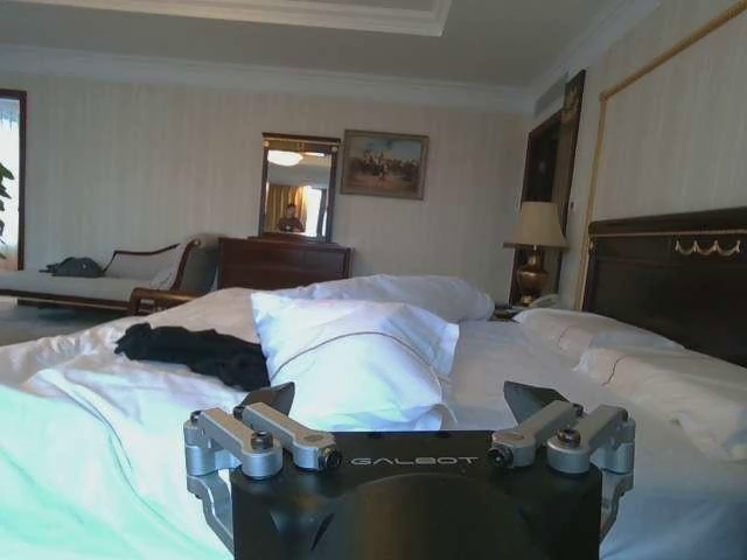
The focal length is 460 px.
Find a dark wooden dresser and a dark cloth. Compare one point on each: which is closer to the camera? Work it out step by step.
Dark wooden dresser: pixel (260, 263), depth ≈ 382.7 cm
Dark cloth: pixel (222, 364), depth ≈ 102.5 cm
Compare the depths: 102.5 < 382.7
Closer: dark cloth
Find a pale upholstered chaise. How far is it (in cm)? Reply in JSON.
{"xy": [182, 267], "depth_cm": 359.5}
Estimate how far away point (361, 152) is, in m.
4.138
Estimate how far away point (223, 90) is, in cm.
410.6
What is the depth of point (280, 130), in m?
4.132
